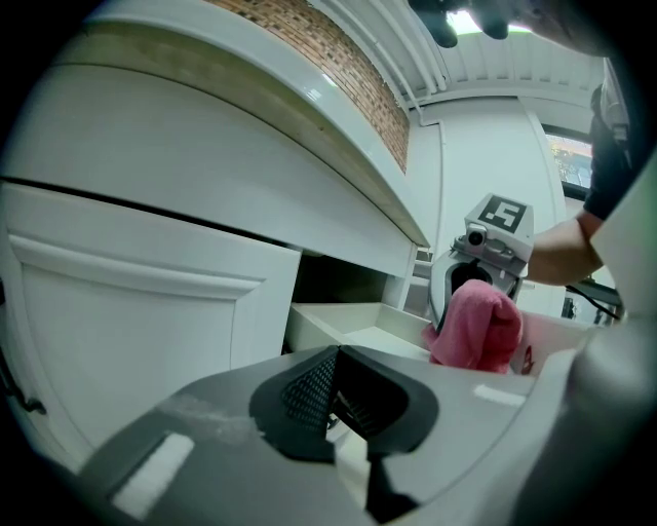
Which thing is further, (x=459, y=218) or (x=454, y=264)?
(x=459, y=218)

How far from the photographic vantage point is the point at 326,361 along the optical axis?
8.6 cm

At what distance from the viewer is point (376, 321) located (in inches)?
13.94

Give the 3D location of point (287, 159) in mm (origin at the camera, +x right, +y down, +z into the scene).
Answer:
(-37, -89, 113)

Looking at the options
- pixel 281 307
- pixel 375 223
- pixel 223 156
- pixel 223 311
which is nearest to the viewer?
pixel 223 156

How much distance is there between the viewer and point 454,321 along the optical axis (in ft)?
0.331

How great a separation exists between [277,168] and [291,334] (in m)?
0.173

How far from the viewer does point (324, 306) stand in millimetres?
230

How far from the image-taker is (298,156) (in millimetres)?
118

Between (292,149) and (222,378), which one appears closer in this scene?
(222,378)

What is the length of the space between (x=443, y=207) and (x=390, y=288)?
1.125 metres

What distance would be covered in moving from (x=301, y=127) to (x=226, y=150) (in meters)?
0.060

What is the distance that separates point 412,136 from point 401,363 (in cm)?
207.1

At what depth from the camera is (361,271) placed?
427 mm

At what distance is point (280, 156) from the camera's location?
0.355ft

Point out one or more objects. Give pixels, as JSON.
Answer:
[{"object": "cloth", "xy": [477, 329]}]

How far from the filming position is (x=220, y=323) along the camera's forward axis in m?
0.100

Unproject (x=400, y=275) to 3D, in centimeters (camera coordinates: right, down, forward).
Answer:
(15.8, 2.5, 33.4)
